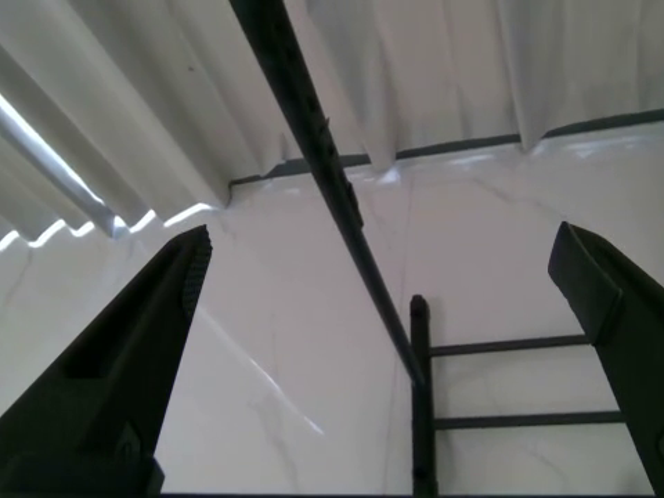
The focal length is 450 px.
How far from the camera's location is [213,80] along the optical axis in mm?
1250

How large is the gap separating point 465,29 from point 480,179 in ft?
1.18

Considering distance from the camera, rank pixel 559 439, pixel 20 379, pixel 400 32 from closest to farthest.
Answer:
pixel 559 439
pixel 400 32
pixel 20 379

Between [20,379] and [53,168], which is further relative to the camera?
[53,168]

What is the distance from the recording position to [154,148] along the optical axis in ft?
4.26

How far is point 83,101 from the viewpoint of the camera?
1.19 metres

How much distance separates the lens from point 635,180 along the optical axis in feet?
3.26

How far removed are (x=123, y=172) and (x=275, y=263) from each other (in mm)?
551

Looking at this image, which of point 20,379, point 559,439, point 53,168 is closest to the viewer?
point 559,439

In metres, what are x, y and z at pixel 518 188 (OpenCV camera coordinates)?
(0.461, -0.149, 1.092)

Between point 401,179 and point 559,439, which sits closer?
point 559,439

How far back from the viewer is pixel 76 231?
1.58 m

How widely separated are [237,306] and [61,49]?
75.2cm

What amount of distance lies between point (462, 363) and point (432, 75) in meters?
0.72

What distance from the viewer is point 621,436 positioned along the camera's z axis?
2.270ft

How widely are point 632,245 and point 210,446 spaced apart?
955mm

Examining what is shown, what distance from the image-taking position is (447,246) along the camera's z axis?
1.05 metres

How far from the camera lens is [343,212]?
0.50 m

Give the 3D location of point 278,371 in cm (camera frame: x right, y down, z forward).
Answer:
(-11.5, 26.8, 98.0)

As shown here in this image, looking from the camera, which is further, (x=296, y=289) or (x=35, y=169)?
(x=35, y=169)

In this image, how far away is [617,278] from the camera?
17.6 centimetres

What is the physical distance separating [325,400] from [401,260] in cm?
37.1

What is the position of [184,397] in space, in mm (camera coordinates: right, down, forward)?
(-329, 334, 1008)
